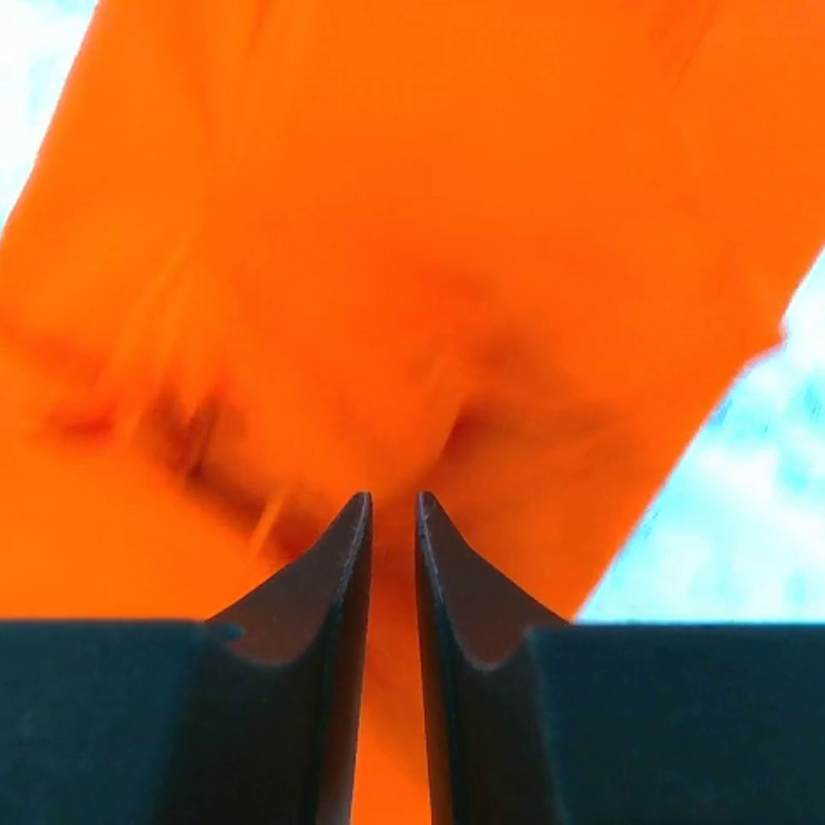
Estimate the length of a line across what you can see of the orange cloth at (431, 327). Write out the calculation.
Actual size: about 22.9 cm
Endpoints: (59, 110), (671, 467)
Apparent size = sqrt((671 - 59)^2 + (467 - 110)^2) = 709 px
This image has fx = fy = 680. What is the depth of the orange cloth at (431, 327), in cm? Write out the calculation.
Depth = focal length * actual size / apparent size = 680 * 22.9 / 709 = 22.0 cm
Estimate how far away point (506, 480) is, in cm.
20.2
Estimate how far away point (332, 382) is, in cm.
21.2
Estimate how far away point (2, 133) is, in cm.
23.2
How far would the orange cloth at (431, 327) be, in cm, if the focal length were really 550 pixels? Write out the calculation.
Depth = focal length * actual size / apparent size = 550 * 22.9 / 709 = 17.8 cm
